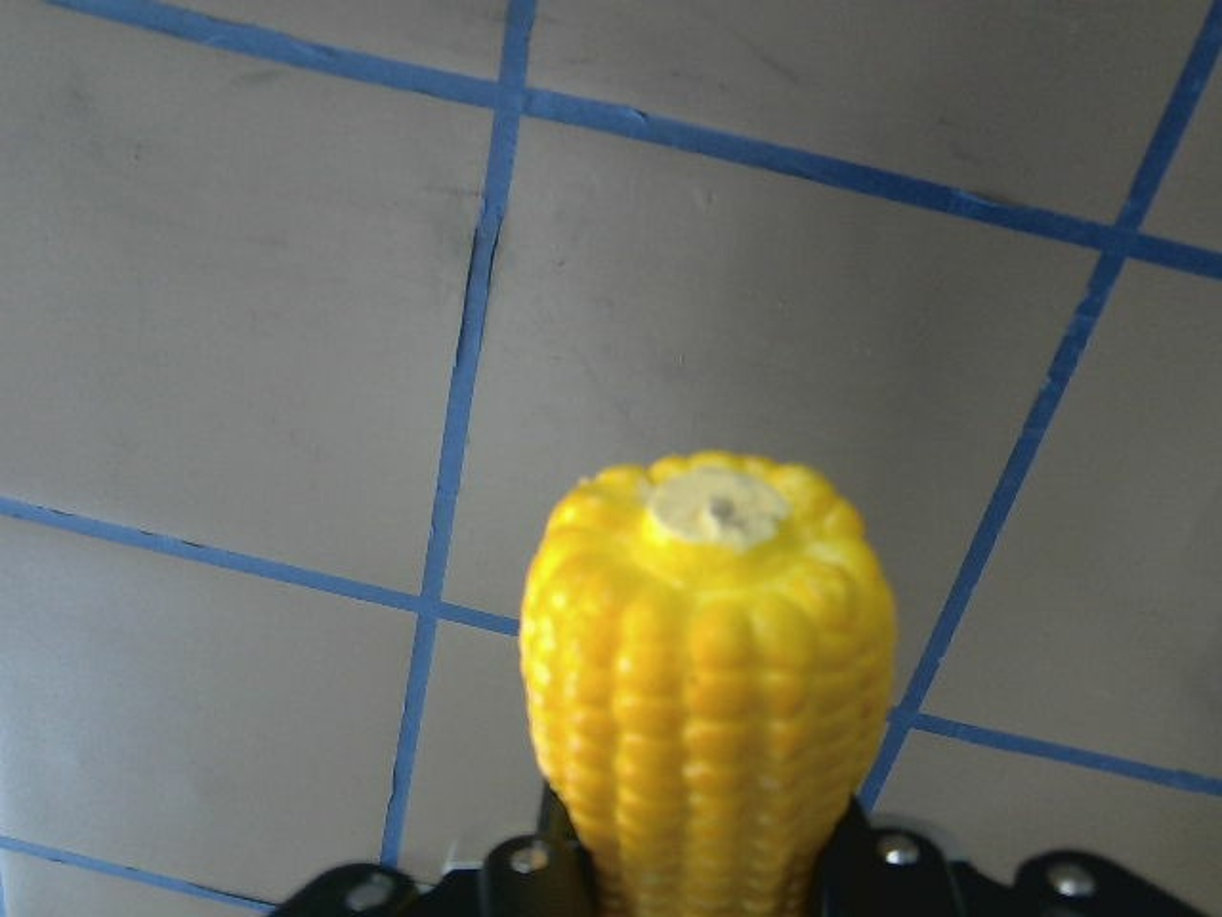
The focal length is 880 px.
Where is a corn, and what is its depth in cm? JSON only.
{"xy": [711, 616], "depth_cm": 9.7}
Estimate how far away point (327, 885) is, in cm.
10.6
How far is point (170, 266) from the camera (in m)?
0.37
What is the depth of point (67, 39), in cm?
34.0
